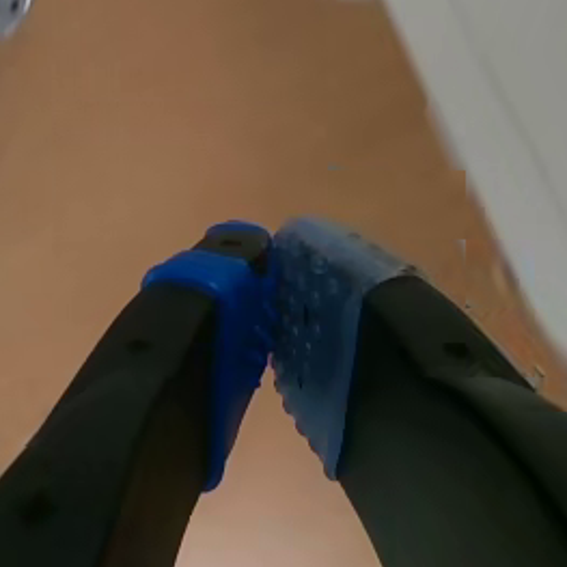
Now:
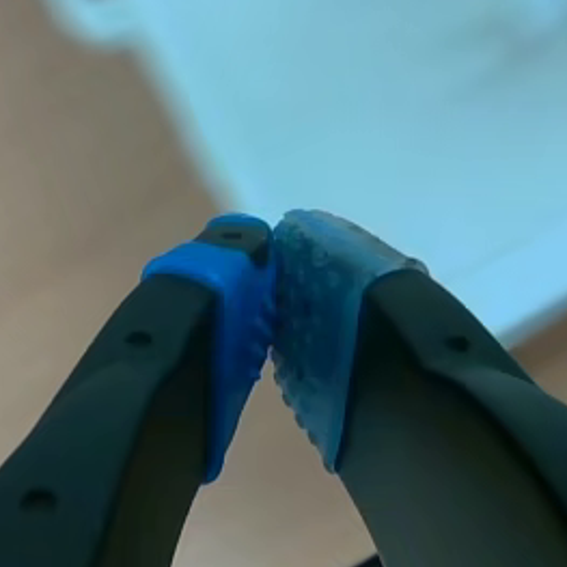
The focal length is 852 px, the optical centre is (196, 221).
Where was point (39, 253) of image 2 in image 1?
[238, 192]
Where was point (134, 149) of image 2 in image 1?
[346, 86]
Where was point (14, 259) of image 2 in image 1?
[211, 196]
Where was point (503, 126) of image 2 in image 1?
out of view
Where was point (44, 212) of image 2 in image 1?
[245, 148]
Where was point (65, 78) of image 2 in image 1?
[274, 3]
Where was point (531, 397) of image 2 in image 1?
on the gripper
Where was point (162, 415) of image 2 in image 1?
on the gripper
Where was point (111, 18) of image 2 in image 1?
out of view
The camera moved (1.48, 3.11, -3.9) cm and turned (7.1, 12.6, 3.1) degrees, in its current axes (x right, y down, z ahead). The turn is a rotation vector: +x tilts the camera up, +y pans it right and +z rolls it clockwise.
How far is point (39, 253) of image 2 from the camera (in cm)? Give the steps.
In image 1: (238, 192)
Lens distortion: small
With the camera's turn undone = (238, 192) rotated by (-7.1, -12.6, -3.1) degrees = (50, 301)
Disparity in y = 301 - 253 = 48 px
Pixels from centre = 301 - 221 = 80 px
Depth = (focal length * move down - pixels from centre * move ahead) / disparity = (852 * 3.11 - 80 * (-3.9)) / 48 = (2649.72 - (-312)) / 48 = 2961.72 / 48 = 61.7 cm
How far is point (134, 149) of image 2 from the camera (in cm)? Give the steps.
In image 1: (346, 86)
Lens distortion: small
With the camera's turn undone = (346, 86) rotated by (-7.1, -12.6, -3.1) degrees = (152, 191)
Disparity in y = 191 - 149 = 42 px
Pixels from centre = 191 - 221 = -30 px
Depth = (focal length * move down - pixels from centre * move ahead) / disparity = (852 * 3.11 - (-30) * (-3.9)) / 42 = (2649.72 - 117) / 42 = 2532.72 / 42 = 60.3 cm
